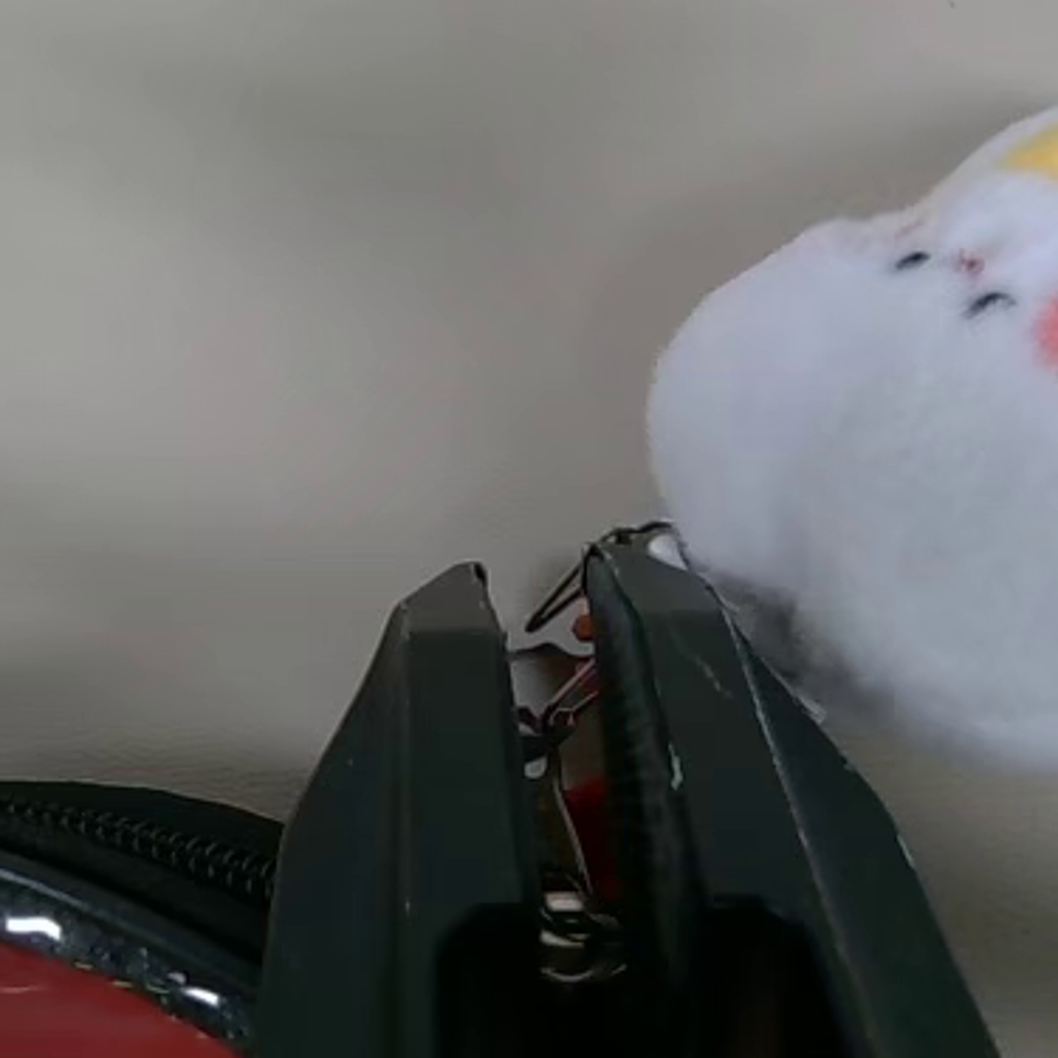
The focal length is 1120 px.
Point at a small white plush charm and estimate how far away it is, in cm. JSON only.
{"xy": [997, 447], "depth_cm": 7.8}
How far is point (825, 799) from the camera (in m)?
0.066
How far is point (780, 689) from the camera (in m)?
0.071
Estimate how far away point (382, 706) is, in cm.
7.5
